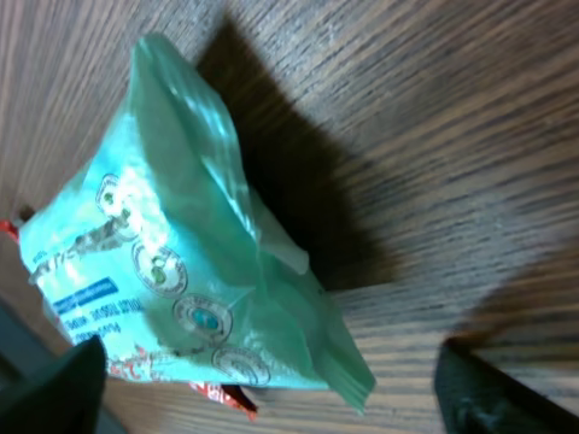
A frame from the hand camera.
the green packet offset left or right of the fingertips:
2.2 centimetres to the left.
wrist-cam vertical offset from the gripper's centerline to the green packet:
2.7 centimetres up.
